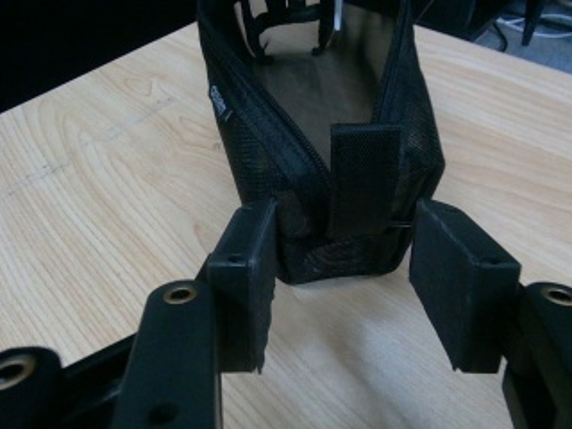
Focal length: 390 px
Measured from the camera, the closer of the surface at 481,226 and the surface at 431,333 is the surface at 431,333.
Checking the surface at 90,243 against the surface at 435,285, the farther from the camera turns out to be the surface at 90,243.
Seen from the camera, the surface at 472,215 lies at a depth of 0.183m.
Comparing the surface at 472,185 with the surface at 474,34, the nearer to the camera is the surface at 472,185.
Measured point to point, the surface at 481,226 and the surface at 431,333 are 0.062m apart.
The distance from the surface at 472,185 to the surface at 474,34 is 1.331m.
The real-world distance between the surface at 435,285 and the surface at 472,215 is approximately 0.109m.
